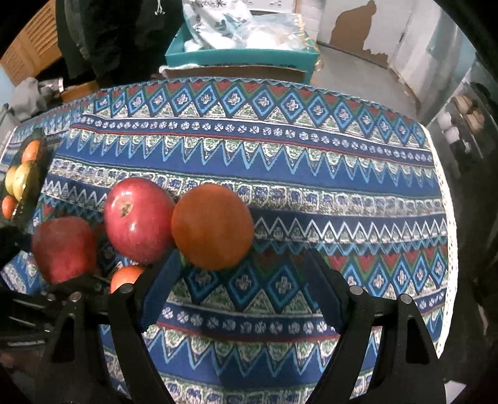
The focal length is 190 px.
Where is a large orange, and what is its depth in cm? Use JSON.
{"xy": [211, 223], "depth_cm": 12.3}
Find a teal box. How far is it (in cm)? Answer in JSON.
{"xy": [303, 61], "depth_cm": 33.2}
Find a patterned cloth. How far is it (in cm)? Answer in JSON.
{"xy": [336, 174], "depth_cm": 19.8}
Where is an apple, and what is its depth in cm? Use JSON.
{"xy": [139, 208], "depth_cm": 12.7}
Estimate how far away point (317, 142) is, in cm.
20.9
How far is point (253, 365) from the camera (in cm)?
12.1
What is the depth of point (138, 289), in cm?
7.2
